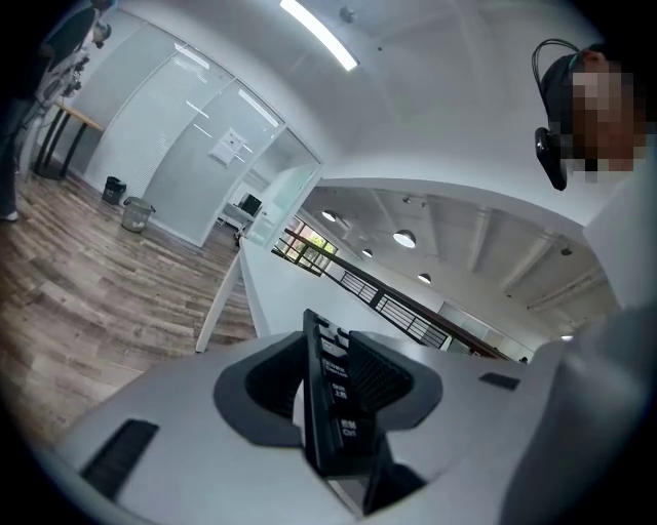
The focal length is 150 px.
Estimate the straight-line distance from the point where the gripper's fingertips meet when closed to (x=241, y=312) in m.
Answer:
1.383

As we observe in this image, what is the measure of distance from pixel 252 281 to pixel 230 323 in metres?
0.967

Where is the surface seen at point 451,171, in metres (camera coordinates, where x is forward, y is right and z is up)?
(1.211, 1.247, 0.896)

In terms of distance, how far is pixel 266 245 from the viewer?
2.529 meters

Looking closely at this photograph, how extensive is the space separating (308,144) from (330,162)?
530 mm

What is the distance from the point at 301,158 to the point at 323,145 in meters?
0.472

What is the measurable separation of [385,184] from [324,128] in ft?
5.068

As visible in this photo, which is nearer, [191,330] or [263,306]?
[263,306]

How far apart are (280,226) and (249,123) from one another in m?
1.653

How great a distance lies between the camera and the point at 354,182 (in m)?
2.156

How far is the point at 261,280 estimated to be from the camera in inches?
13.66

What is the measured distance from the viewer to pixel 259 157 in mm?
1915

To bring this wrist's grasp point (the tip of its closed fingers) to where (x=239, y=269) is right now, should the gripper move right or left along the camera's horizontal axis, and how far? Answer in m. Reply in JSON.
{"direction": "left", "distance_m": 0.391}

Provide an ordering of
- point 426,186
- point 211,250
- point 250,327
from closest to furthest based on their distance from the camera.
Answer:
point 250,327
point 426,186
point 211,250

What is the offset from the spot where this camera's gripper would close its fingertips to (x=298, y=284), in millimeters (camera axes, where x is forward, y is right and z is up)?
(421, -114, -34)

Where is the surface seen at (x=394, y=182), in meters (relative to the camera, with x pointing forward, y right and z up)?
(1.674, 0.795, 0.936)

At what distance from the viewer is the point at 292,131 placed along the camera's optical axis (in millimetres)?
1948

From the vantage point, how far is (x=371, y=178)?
1.881 metres

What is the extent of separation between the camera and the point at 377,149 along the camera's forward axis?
6.664 ft

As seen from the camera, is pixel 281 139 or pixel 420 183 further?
pixel 281 139

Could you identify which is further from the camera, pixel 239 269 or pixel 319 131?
pixel 319 131

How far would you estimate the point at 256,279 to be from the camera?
0.330m

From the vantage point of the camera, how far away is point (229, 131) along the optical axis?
1525 millimetres

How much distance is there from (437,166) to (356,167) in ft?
3.888

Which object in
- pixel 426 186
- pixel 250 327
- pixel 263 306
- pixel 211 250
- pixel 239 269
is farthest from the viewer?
pixel 211 250

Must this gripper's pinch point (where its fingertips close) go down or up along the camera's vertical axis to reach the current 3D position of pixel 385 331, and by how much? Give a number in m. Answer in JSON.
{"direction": "down", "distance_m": 0.261}

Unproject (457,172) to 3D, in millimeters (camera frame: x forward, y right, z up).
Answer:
(1168, 1288, 871)
